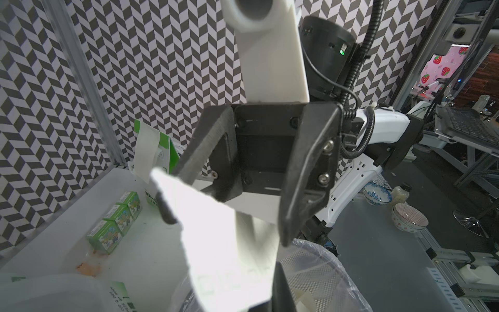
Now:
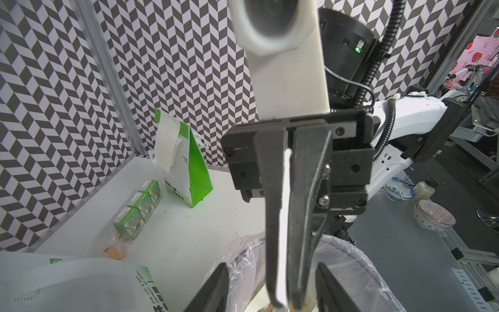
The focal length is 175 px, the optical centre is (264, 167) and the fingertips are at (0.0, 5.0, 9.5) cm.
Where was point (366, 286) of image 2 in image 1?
[337, 287]
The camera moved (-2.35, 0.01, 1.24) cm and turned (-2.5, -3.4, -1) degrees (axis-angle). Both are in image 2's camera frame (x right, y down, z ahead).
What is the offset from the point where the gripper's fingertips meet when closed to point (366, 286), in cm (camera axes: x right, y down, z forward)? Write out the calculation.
In image 1: (337, 287)
Lens distortion: small
Corrected for the turn = (337, 287) rotated by (2.5, 3.4, 1) degrees = (345, 280)
Parallax in x = 345 - 366 = -21 px
Pixels from centre = 345 - 264 = 81 px
Depth = (focal length * move right - pixels from centre * move ahead) / parallax = (175 * (-2.35) - 81 * 1.24) / (-21) = (-411.25 - 100.44) / (-21) = -511.69 / (-21) = 24.4 cm
Right of the camera ≈ 14.2 cm
Down from the camera ≈ 15.7 cm
From the fingertips = (right, down, depth) - fingertips = (14.2, 15.7, 24.4) - (0.0, 5.0, 9.5) = (14.2, 10.7, 14.9) cm
Between the fingers? no
